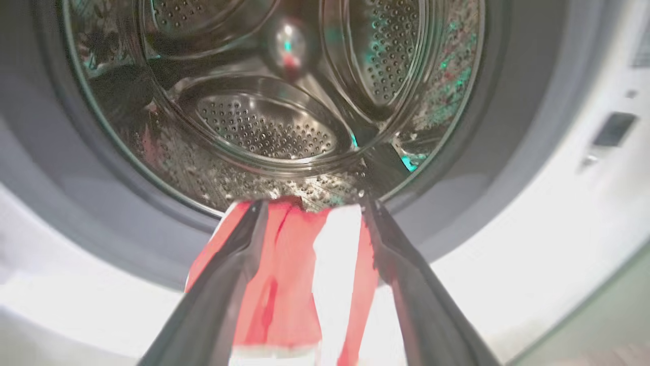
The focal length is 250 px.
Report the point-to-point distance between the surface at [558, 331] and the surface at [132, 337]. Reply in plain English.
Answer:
I get 46.6 centimetres.
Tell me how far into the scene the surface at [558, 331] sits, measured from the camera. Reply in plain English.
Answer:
28.8 centimetres from the camera.
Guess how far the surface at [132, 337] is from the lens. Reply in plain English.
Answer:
About 21.4 centimetres.
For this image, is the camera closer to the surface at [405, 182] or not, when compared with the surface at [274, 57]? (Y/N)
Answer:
Y
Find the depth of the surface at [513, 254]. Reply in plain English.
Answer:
Looks like 20.2 centimetres.
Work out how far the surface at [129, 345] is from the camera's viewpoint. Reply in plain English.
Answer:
That's 21.1 centimetres.
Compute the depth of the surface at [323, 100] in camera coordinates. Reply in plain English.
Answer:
It's about 49.5 centimetres away.
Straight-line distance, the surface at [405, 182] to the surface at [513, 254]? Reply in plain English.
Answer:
Somewhere around 10.5 centimetres.
